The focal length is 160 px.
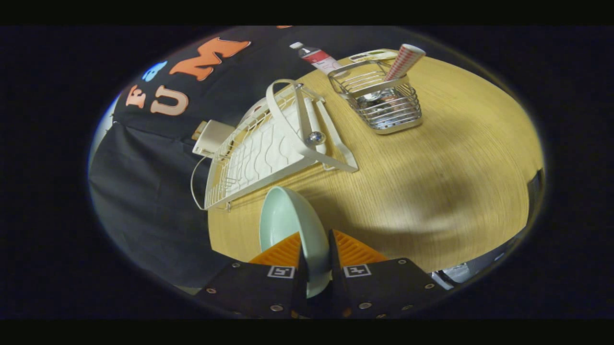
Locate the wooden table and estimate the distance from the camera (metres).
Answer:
[431, 191], 0.139 metres

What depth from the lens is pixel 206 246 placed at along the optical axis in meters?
0.846

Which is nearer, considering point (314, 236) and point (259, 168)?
point (314, 236)

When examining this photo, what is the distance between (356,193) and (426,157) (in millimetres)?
108

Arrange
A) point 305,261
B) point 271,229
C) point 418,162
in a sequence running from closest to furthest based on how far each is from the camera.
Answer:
1. point 305,261
2. point 418,162
3. point 271,229

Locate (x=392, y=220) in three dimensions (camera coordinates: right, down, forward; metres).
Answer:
(0.094, 0.056, 0.161)

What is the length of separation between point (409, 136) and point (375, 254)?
17.2cm

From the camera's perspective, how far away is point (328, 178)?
0.241 meters

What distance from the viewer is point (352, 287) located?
56 millimetres

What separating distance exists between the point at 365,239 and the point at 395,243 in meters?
0.038

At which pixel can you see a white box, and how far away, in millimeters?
(211, 136), 552 millimeters

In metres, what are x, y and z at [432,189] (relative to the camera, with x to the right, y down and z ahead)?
(0.137, 0.015, 0.139)

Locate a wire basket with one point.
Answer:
(383, 100)

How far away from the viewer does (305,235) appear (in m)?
0.110

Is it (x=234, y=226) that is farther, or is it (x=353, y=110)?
(x=234, y=226)

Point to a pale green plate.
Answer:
(288,223)

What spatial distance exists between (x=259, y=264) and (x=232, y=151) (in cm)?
56.9

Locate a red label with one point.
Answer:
[316, 56]

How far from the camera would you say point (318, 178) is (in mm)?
253

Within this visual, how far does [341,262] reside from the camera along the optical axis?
0.283 feet

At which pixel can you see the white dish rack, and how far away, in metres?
[268,143], 0.384 metres

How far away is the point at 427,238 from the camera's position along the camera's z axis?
0.408 ft

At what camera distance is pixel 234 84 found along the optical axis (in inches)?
22.16
